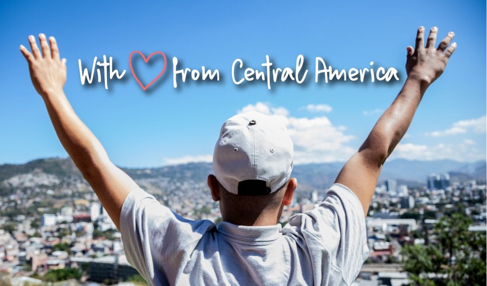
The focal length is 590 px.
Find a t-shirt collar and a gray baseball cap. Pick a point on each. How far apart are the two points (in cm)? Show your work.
T-shirt collar: pixel (250, 232), depth ≈ 125.4 cm
Gray baseball cap: pixel (252, 154), depth ≈ 127.1 cm
Gap in the image plane ≈ 16.6 cm
Depth gap = 127.1 − 125.4 = 1.7 cm
Straight-line distance = √(gap in the image plane² + depth gap²) = √(16.6² + 1.7²) = 16.7 cm
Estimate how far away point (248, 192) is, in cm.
127.5
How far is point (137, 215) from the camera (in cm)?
125.2
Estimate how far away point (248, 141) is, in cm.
128.0
